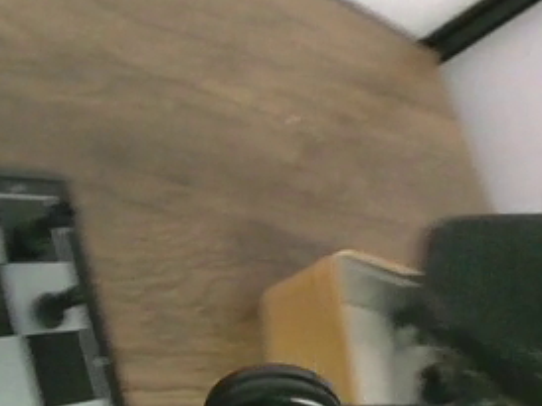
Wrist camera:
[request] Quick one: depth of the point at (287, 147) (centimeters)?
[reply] 56.0 centimeters
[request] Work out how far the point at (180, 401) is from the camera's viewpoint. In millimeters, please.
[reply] 381 millimeters
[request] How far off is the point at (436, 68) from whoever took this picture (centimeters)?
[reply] 85.0 centimeters
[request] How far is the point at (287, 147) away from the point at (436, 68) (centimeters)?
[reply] 35.2 centimeters
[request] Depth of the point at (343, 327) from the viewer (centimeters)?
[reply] 40.9 centimeters
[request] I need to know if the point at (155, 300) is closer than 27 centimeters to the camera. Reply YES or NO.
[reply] NO
